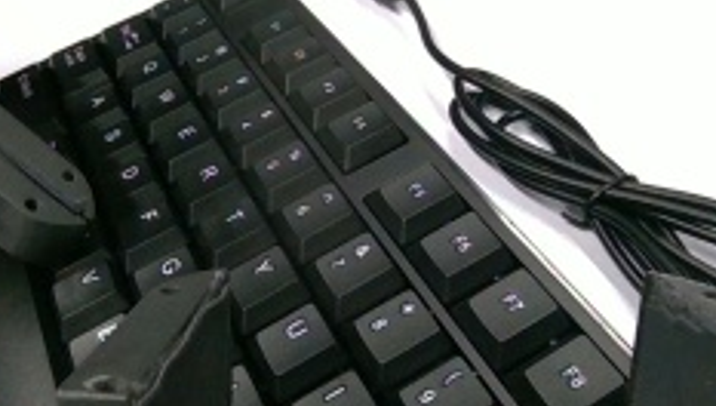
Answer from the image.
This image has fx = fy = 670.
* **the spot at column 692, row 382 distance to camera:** 3 in.
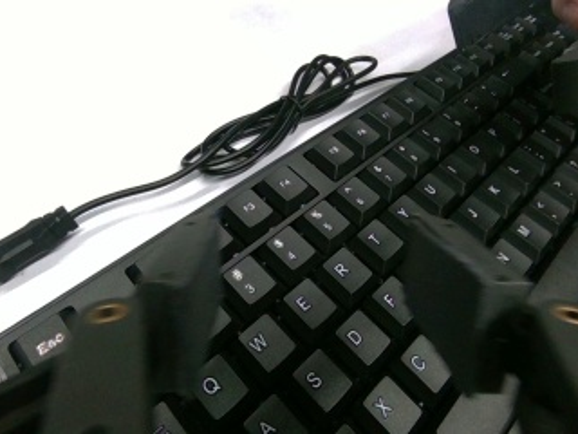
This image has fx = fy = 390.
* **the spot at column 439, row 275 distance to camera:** 3 in.
